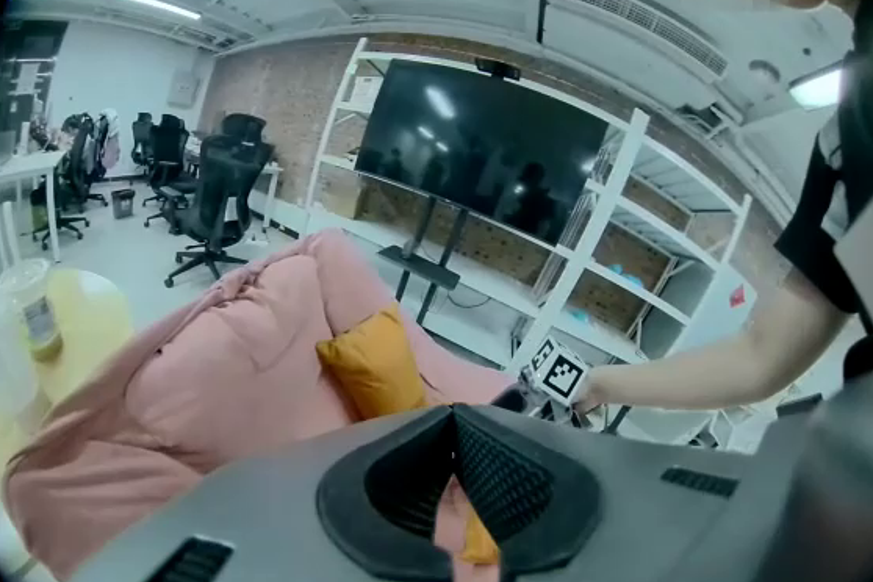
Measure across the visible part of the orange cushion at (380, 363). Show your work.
True size ≈ 15.3 cm
Edge pixels: (336, 379), (412, 353)
Size in the image = √((412 − 336)² + (379 − 353)²) = 80 px
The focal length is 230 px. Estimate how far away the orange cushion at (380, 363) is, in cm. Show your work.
Distance from the camera = focal length × true size ÷ size in the image = 230 × 15.3 ÷ 80 = 44.0 cm
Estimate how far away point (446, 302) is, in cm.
209.0
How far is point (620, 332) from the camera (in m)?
1.84
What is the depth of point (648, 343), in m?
1.59
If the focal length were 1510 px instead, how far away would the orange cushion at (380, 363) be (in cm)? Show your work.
Distance from the camera = focal length × true size ÷ size in the image = 1510 × 15.3 ÷ 80 = 288.8 cm
